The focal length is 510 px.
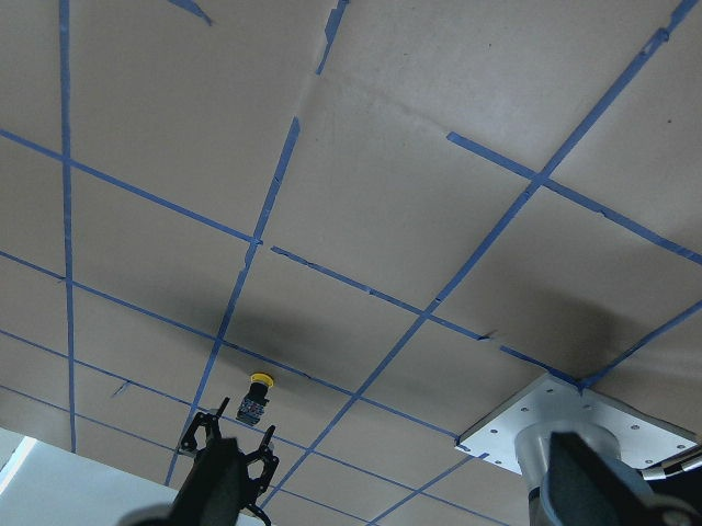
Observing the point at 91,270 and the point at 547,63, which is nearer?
the point at 547,63

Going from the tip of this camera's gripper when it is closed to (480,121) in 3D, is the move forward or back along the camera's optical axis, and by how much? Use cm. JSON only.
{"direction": "forward", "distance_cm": 31.3}

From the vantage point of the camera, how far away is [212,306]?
0.744m

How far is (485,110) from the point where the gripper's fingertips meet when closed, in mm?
380

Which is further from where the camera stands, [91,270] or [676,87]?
[91,270]

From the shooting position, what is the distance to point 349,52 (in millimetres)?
453

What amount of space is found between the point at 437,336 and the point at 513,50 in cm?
38.8

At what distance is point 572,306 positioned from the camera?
61.1 centimetres

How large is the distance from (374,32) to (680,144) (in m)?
0.289

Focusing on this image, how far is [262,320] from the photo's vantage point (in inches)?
29.29

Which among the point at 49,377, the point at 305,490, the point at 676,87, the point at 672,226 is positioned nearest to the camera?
the point at 676,87

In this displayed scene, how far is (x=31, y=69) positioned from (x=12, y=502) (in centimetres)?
218.1

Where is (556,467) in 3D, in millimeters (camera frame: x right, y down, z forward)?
(57, 57, 142)

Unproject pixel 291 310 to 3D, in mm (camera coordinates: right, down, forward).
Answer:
(-87, 67, 715)

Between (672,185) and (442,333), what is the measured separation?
0.323 meters

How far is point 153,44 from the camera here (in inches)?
18.97

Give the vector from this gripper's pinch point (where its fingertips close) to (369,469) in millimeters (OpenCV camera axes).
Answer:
(20, 352, 852)

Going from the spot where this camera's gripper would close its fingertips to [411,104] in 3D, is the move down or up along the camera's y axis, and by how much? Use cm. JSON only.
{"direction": "up", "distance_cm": 20.5}

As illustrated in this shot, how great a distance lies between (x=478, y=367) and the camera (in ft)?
2.374

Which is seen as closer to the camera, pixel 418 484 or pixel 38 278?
pixel 38 278

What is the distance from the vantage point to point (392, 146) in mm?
509

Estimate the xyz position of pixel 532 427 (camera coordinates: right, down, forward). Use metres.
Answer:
(0.272, 0.250, 0.773)

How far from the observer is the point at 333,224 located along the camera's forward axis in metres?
0.593

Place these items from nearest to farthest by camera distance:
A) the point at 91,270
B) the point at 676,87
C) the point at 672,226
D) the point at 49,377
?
the point at 676,87 → the point at 672,226 → the point at 91,270 → the point at 49,377

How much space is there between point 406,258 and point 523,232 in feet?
0.447

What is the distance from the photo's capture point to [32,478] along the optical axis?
2.096 meters

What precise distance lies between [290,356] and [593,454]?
0.691 metres
